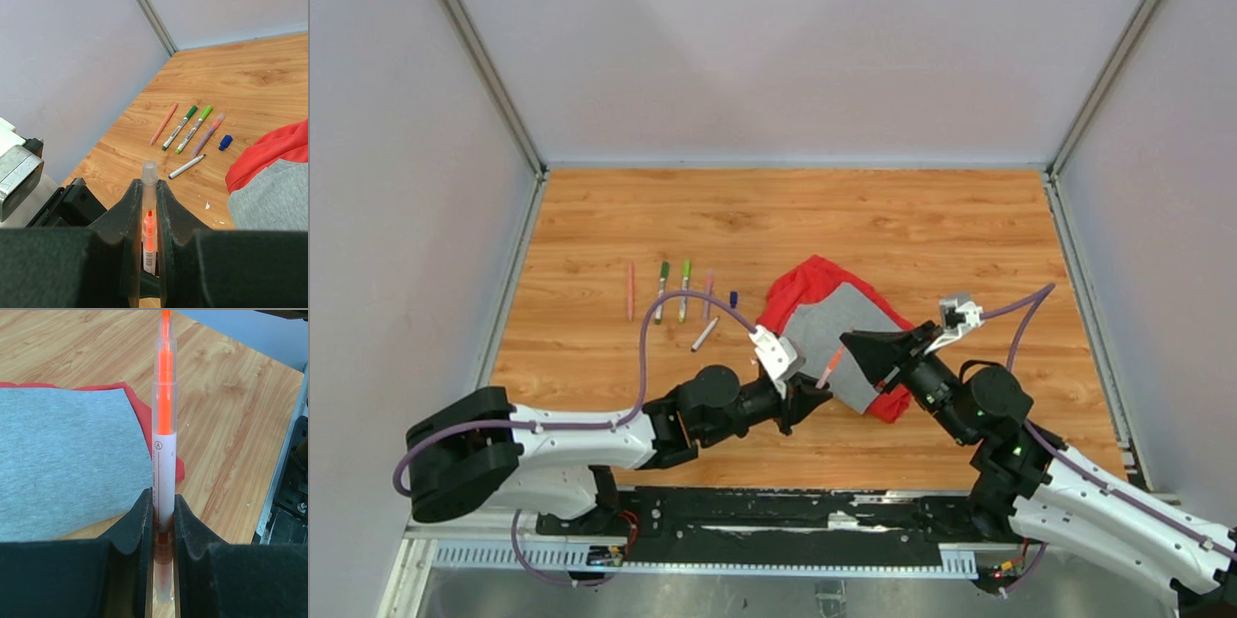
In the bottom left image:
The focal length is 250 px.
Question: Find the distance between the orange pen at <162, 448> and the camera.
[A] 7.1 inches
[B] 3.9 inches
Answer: B

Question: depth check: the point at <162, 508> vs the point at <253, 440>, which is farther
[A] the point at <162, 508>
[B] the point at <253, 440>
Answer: B

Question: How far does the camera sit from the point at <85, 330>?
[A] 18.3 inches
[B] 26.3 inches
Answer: A

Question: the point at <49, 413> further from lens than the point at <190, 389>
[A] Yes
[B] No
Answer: B

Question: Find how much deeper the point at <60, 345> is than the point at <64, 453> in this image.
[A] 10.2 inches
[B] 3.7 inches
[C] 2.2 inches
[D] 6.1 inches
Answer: D

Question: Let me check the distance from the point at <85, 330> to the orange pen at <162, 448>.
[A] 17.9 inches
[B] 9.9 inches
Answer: A

